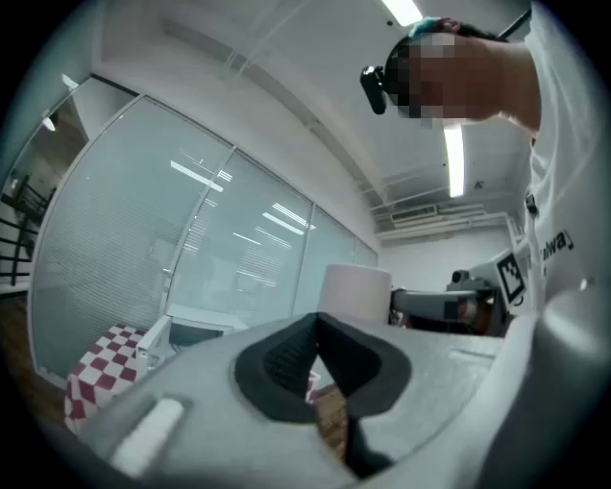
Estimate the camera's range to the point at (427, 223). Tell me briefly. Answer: 2.53 metres, roughly.
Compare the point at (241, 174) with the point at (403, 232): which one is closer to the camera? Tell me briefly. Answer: The point at (241, 174), by the look of it.
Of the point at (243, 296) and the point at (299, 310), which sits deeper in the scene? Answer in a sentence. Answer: The point at (299, 310) sits farther back.
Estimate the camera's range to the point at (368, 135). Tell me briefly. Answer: Looks like 1.93 metres.
